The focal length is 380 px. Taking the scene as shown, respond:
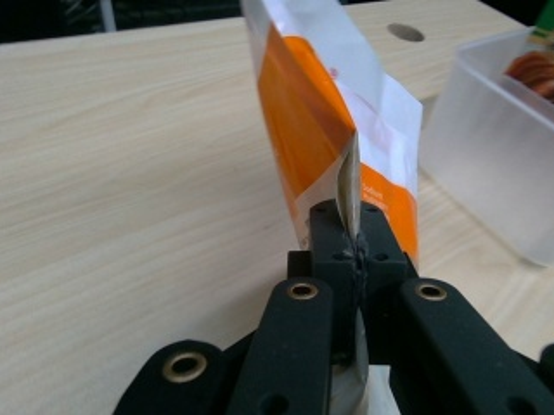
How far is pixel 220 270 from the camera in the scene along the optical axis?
0.700 ft

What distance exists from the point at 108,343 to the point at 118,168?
0.378 feet

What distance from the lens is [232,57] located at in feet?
1.186

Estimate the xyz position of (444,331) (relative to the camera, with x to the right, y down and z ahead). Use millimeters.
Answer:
(27, 20, 59)

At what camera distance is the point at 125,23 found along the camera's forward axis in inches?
70.79

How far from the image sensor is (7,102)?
0.278 meters

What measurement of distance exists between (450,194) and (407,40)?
30.8 centimetres

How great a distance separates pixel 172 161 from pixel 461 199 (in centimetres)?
20.7

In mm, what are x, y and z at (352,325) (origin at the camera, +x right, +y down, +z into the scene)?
(17, 26, 81)

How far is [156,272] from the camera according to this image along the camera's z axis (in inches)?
8.17

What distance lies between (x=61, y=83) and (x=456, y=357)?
33.3cm

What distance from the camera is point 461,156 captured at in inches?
9.74

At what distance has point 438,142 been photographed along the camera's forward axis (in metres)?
0.260

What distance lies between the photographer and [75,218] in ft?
0.732

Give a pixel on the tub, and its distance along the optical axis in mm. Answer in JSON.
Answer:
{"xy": [532, 189], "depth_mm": 213}

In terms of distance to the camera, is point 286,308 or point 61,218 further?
point 61,218

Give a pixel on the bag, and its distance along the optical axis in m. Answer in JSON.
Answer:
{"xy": [331, 130], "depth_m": 0.101}

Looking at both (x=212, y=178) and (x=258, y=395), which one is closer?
(x=258, y=395)

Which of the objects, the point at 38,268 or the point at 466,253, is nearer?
the point at 38,268
